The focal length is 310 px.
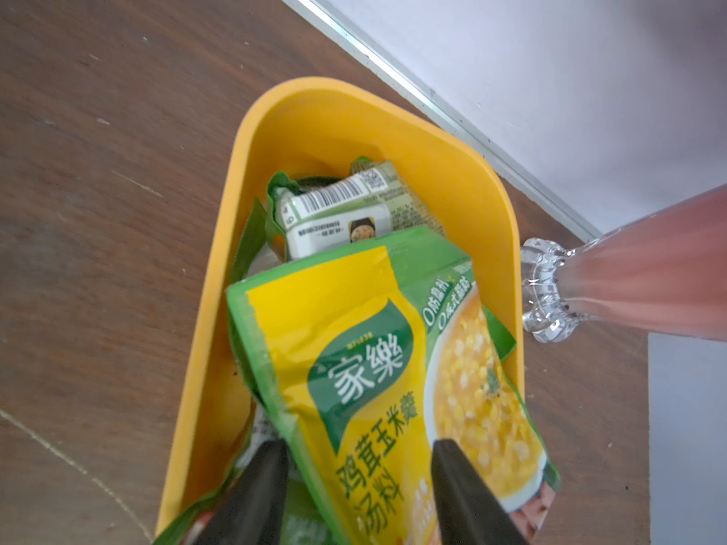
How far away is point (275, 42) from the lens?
22.1 cm

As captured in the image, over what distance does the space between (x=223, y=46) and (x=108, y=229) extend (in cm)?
13.6

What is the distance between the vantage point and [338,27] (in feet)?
0.82

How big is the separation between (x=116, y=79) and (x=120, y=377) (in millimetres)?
150

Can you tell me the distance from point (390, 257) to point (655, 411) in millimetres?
523

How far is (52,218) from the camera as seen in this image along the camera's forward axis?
0.447 feet

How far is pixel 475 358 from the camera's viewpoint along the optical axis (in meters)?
0.13

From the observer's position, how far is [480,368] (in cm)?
12.7

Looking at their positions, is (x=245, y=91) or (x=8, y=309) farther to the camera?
(x=245, y=91)

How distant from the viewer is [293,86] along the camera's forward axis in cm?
13.4

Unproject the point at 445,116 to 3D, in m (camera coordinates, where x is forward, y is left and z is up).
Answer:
(0.303, -0.079, 0.142)

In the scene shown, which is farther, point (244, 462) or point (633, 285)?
point (633, 285)

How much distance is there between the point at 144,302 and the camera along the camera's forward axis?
0.489 ft

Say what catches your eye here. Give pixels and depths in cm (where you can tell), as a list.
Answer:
- yellow-and-green packet (352, 359)
- yellow tub (324, 127): 15.8 cm
- condiment packets (339, 213): 12.8 cm

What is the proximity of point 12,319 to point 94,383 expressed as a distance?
0.04 metres

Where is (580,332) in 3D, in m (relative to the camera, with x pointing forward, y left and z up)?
(0.359, -0.242, -0.063)

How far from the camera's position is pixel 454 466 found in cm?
7.6

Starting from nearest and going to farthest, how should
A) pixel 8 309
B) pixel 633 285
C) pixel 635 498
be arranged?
pixel 8 309 < pixel 633 285 < pixel 635 498
